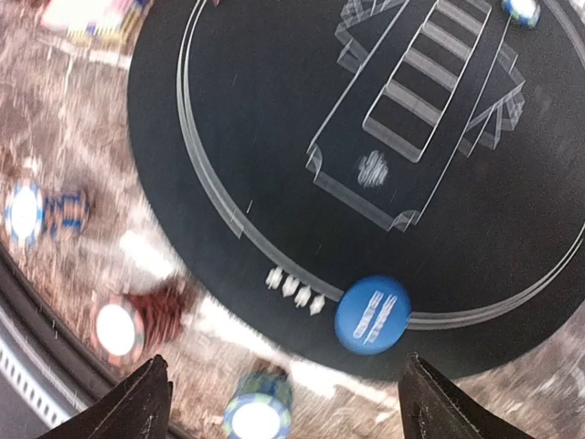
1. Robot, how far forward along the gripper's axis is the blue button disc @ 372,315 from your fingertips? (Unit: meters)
I'd say 0.083 m.
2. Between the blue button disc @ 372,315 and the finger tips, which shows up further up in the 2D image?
The blue button disc @ 372,315 is further up in the 2D image.
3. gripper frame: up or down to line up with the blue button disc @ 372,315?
It's down in the gripper's frame.
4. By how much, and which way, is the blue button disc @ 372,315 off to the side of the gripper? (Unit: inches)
About 2.2 in to the right, I think.
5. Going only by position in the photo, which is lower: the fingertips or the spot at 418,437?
The spot at 418,437 is lower in the photo.
